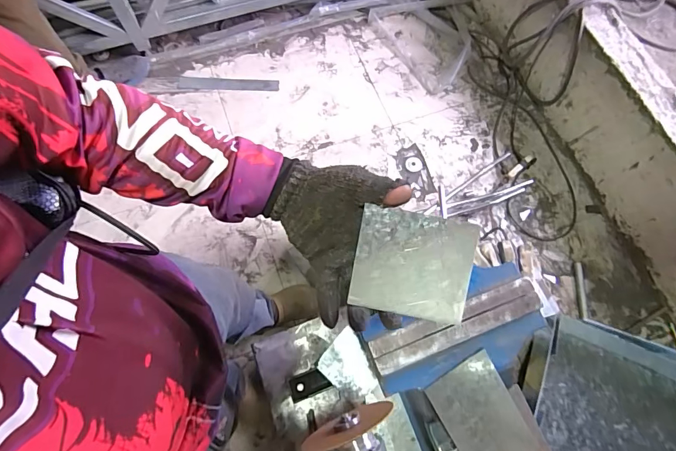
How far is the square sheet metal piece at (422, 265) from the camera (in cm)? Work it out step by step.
Edge pixels: (356, 250), (471, 275)
Actual size ≈ 11.2 cm
Apparent size = sqrt((471 - 356)^2 + (275 - 250)^2) = 118 px
Focal length ≈ 400 px
Depth = focal length * actual size / apparent size = 400 * 11.2 / 118 = 38.0 cm
